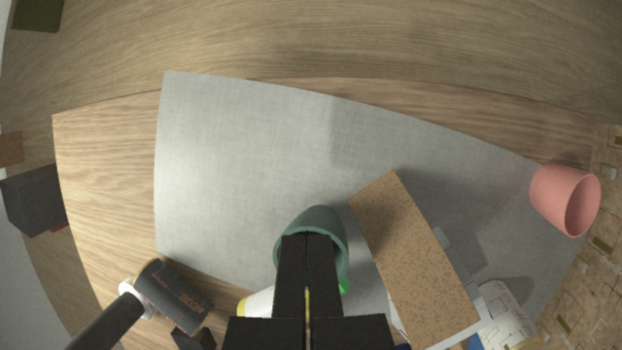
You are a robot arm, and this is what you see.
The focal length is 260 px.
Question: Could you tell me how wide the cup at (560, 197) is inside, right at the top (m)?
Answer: 0.07

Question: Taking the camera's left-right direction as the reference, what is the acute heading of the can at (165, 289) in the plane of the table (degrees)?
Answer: 37

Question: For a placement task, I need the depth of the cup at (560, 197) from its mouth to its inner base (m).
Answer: 0.07

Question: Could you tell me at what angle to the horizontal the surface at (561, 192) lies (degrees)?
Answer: 89

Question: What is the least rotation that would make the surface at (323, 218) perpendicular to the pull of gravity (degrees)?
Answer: 84

